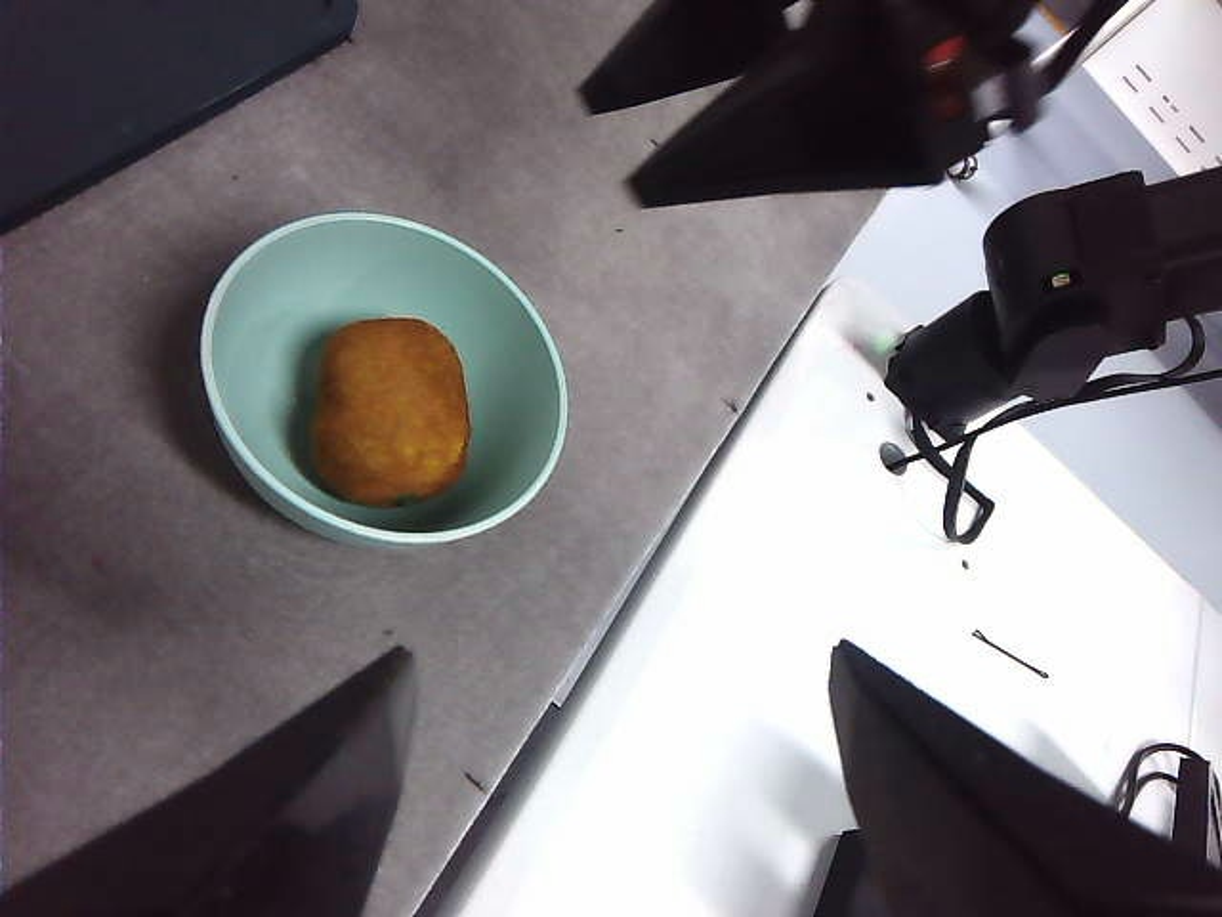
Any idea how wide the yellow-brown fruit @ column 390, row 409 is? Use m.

Something like 0.052 m.

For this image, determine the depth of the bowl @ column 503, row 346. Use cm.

Approximately 32.8 cm.

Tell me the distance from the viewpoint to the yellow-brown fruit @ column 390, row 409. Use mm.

Depth: 291 mm.

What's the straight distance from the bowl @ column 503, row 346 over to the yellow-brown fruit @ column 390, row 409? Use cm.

Around 5.6 cm, point to point.

